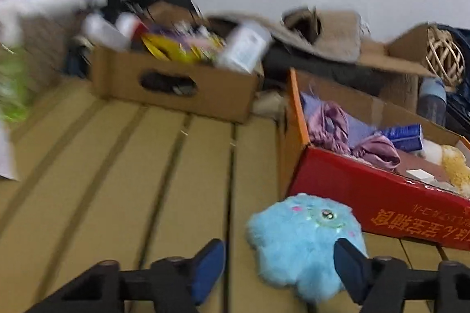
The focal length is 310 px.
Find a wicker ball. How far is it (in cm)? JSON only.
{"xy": [444, 58], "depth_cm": 78.5}
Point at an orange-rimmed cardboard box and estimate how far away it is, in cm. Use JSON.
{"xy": [389, 204], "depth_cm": 26.1}
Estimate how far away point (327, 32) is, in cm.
59.0
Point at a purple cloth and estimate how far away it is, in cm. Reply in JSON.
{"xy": [328, 121], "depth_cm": 34.6}
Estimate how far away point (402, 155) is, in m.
0.374
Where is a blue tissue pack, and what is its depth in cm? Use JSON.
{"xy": [405, 138], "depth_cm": 38.0}
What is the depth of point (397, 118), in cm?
45.4
